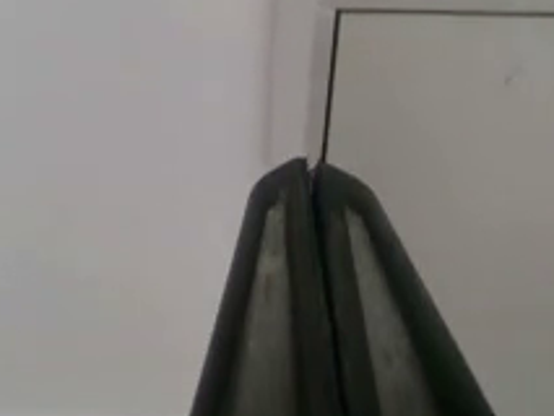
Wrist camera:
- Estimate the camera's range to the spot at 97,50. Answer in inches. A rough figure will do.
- 26 in
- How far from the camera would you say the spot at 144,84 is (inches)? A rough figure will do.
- 27 in
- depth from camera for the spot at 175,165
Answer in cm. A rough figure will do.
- 74 cm
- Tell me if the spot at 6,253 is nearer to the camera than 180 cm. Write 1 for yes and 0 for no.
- 1
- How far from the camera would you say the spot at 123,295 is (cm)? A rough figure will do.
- 83 cm
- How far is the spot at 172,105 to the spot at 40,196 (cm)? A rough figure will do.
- 15 cm
